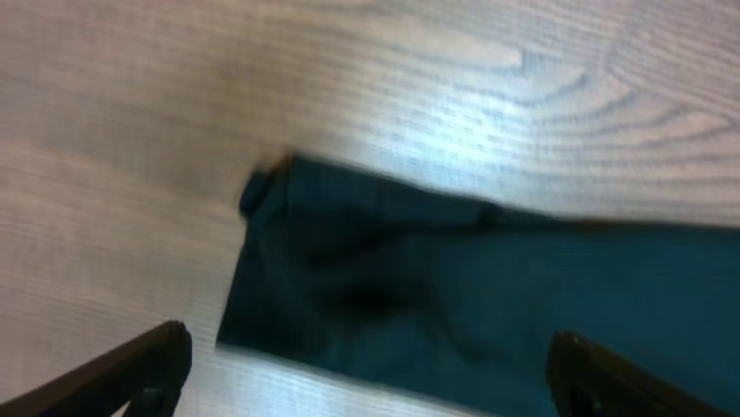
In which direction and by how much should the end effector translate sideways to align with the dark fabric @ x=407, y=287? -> Right by 21 millimetres
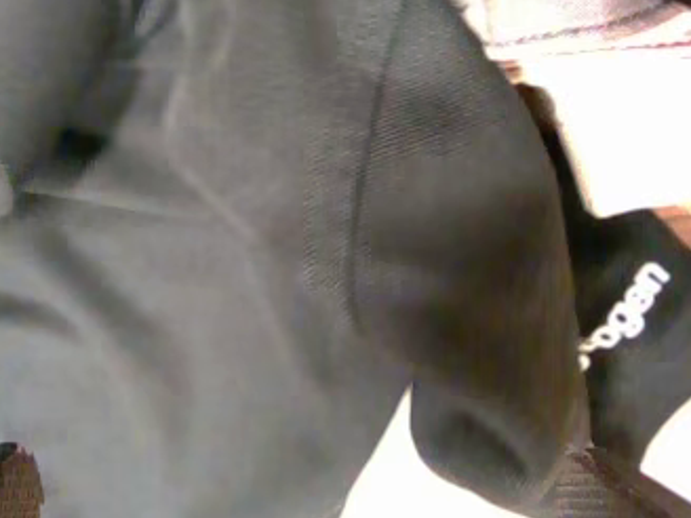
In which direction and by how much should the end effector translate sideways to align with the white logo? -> Right by 89 millimetres
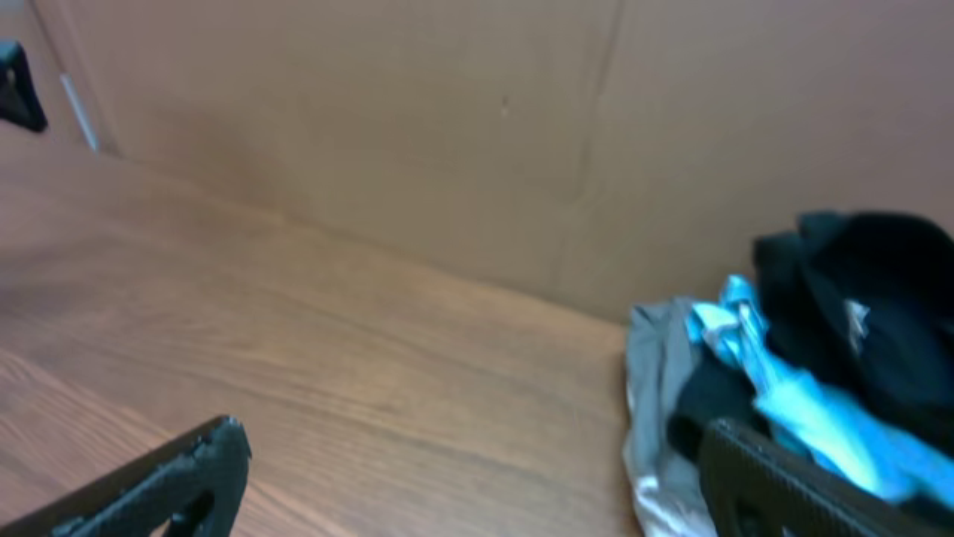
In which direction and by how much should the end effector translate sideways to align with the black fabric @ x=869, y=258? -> Right by 269 millimetres
